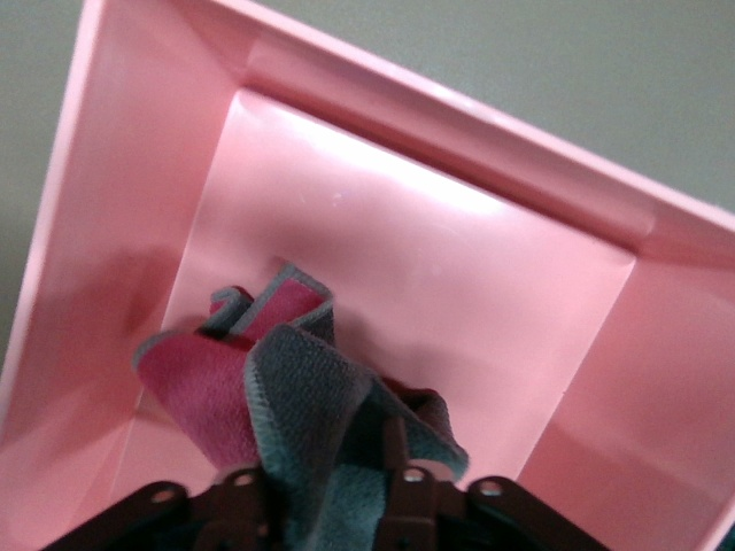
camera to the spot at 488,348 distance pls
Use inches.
About 9.7 in

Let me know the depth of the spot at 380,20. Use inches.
About 8.1 in

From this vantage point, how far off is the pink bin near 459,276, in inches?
About 9.3 in

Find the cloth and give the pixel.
287,392

